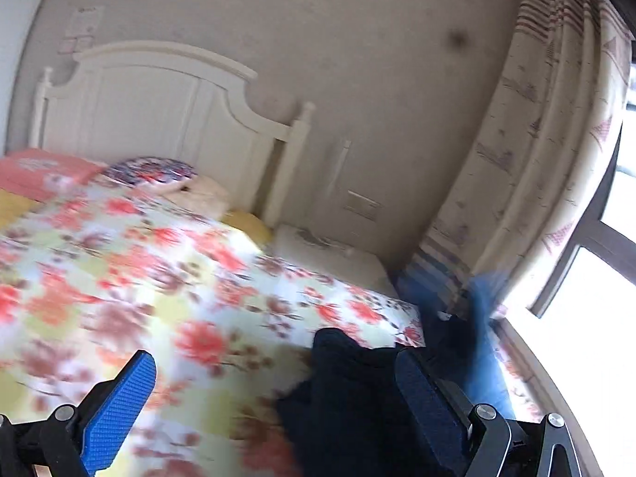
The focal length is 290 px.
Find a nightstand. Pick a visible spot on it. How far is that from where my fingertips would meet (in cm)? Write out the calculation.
Where the fingertips would meet: pixel (275, 348), depth ≈ 13.1 cm
Nightstand: pixel (330, 253), depth ≈ 115.6 cm
Forward = object depth - fingertip depth = 115.6 - 13.1 = 102.5 cm
Right of the fingertips ≈ 22.2 cm
Down from the fingertips ≈ -11.4 cm
Distance = sqrt(forward^2 + right^2 + down^2) = sqrt(102.5^2 + 22.2^2 + (-11.4)^2) = 105.5 cm
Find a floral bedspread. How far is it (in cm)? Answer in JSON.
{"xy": [135, 290], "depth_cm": 32.0}
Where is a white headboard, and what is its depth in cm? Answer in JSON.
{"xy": [162, 100], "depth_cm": 102.8}
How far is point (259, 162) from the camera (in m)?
1.154
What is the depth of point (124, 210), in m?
0.446
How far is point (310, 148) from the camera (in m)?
1.139
